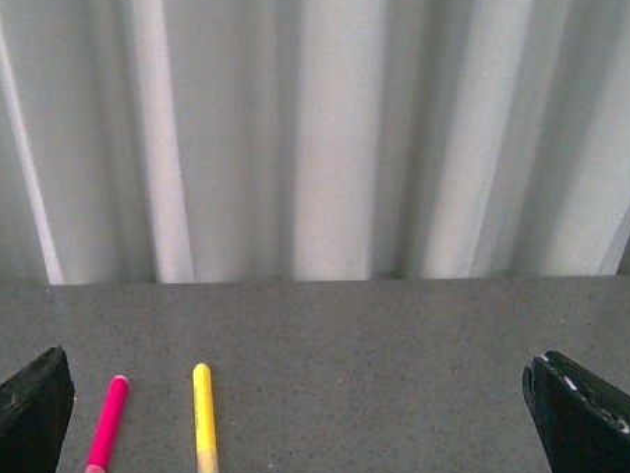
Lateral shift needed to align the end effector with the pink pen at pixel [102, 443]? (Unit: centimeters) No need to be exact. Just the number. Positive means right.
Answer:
-12
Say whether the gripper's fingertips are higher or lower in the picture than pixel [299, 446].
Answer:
higher
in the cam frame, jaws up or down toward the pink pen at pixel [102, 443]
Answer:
down
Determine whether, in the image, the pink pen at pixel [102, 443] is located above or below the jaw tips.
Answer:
below
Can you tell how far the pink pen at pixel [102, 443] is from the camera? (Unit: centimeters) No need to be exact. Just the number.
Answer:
44
